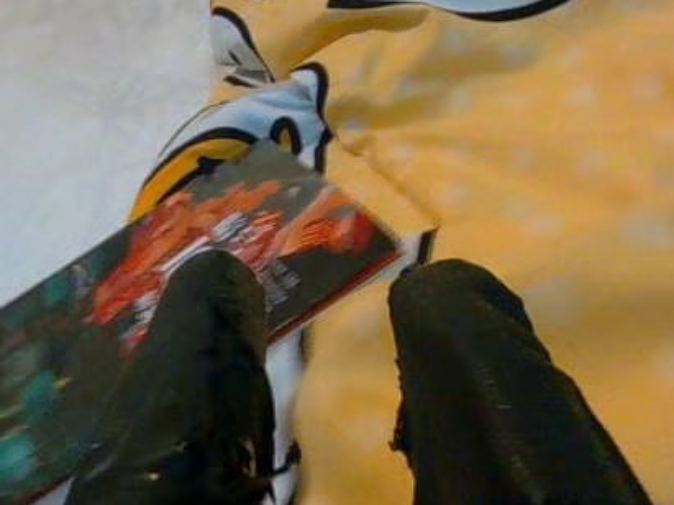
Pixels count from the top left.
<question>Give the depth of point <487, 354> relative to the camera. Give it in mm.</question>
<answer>I'd say 75 millimetres.</answer>
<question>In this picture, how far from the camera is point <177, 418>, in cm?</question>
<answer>6.4 centimetres, roughly.</answer>
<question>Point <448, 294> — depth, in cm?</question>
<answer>About 9.0 centimetres.</answer>
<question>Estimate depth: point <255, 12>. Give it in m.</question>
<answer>0.369 metres from the camera.</answer>
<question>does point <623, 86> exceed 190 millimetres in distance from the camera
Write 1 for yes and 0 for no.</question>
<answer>1</answer>
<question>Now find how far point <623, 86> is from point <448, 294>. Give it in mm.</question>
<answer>~197 millimetres</answer>
